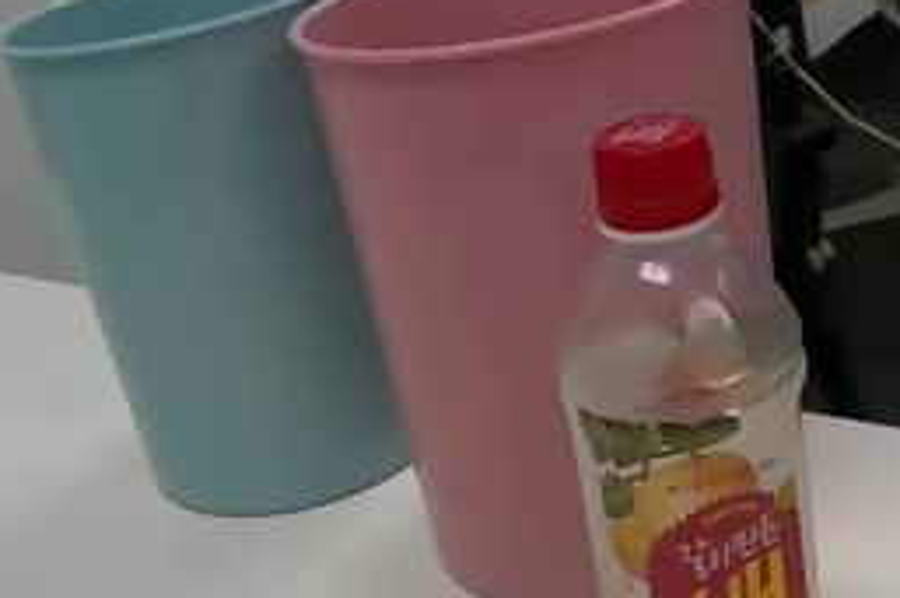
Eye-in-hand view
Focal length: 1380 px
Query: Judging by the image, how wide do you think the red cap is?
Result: about 0.030 metres
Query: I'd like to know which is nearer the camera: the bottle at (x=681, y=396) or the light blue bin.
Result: the bottle
